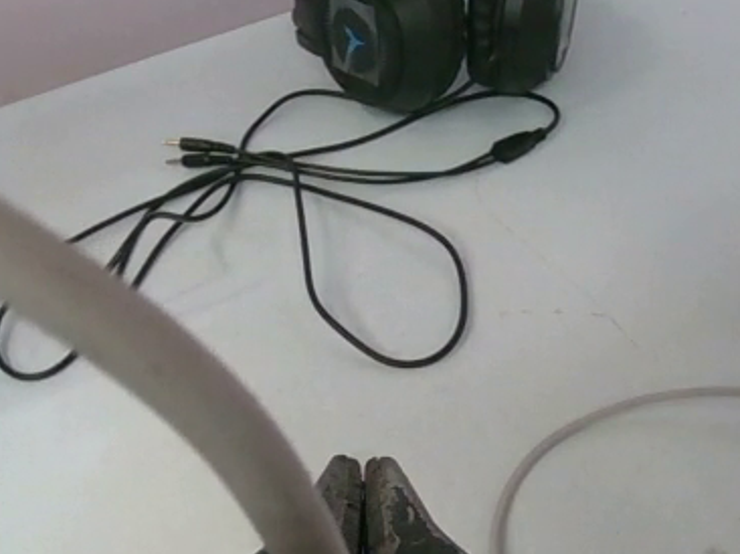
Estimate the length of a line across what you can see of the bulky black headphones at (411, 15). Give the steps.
Real size ≈ 17.2 cm
Endpoints: (296, 25), (574, 3)
Apparent size = √((574 - 296)² + (25 - 3)²) = 279 px
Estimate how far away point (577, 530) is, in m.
0.359
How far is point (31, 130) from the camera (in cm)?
57.7
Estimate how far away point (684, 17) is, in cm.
59.7
